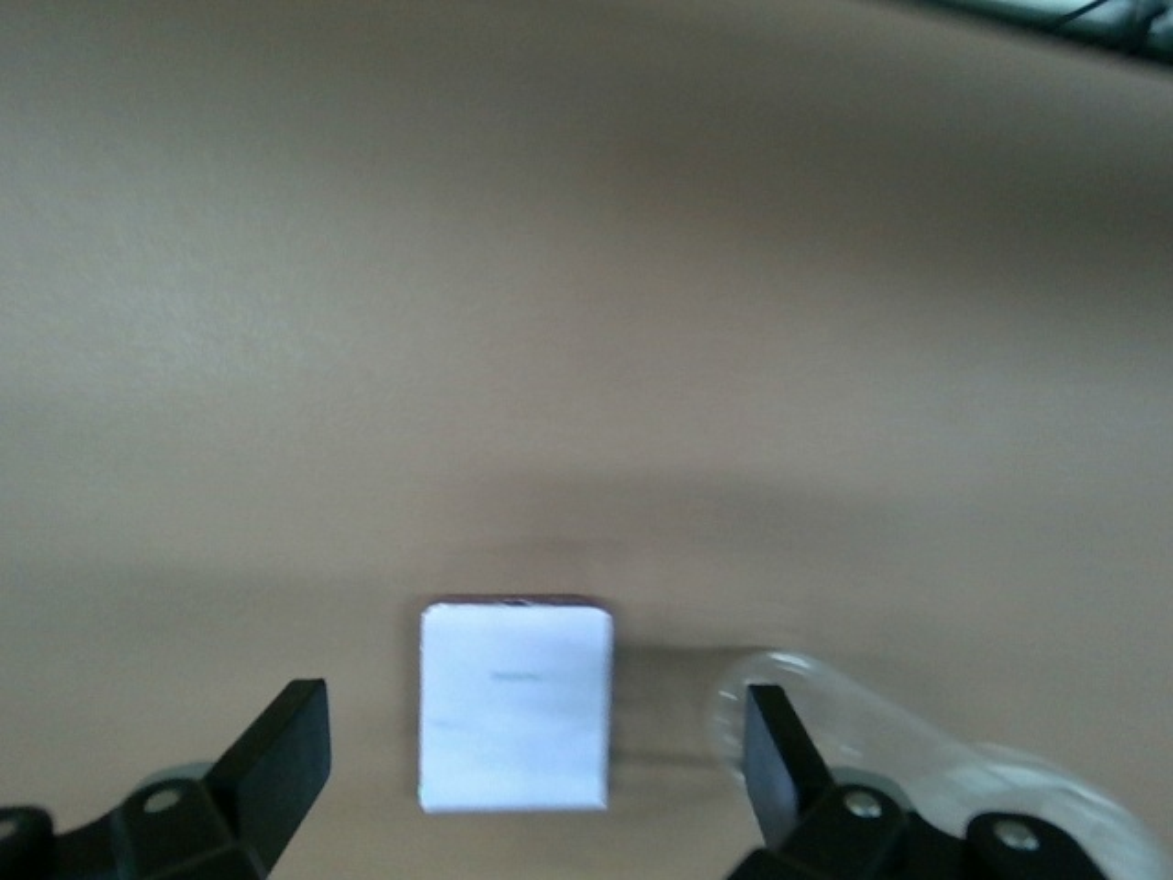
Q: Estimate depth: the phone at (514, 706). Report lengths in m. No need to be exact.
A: 0.29m
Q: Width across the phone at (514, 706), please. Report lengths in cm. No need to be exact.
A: 8cm
